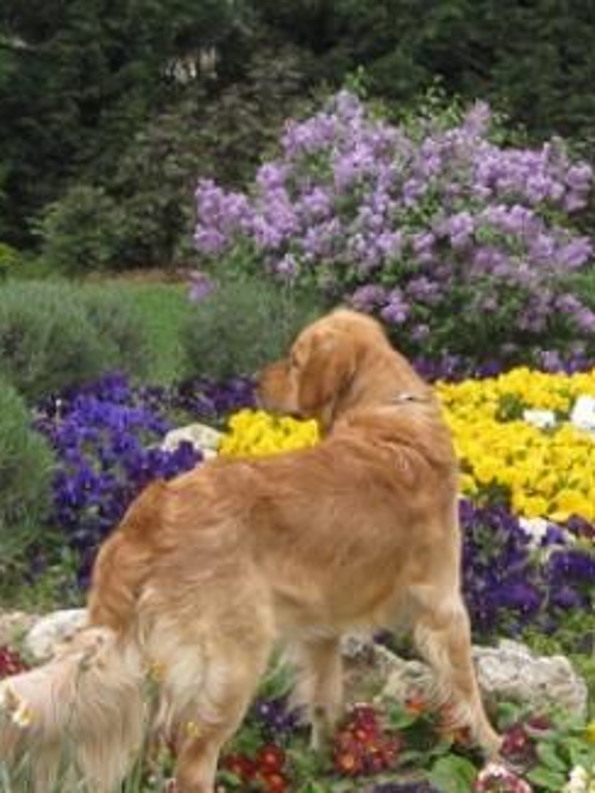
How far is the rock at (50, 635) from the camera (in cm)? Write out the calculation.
Opposite edges: (29, 659), (82, 608)
Actual size ~ 20.9 cm
Size in the image = sqrt((82 - 29)**2 + (659 - 608)**2) = 74 px
Focal length ~ 1830 px
Depth = focal length * actual size / size in the image = 1830 * 20.9 / 74 = 516.9 cm
